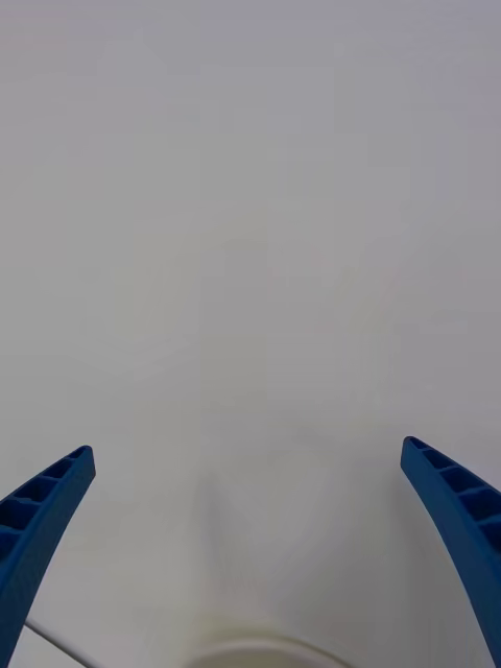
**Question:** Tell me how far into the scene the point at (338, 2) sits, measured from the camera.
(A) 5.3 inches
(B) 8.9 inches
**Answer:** (B) 8.9 inches

